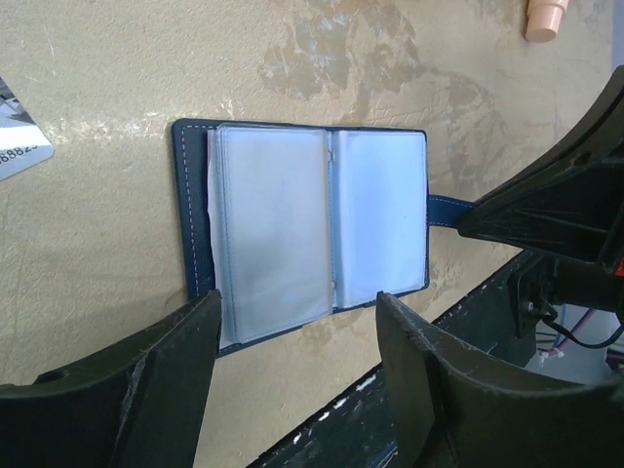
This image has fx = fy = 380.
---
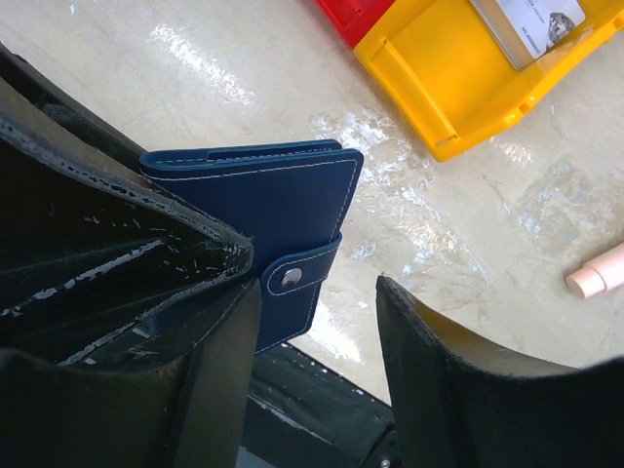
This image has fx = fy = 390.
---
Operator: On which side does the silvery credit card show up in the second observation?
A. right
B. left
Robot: A
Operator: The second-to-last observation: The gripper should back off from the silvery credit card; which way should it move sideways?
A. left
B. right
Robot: B
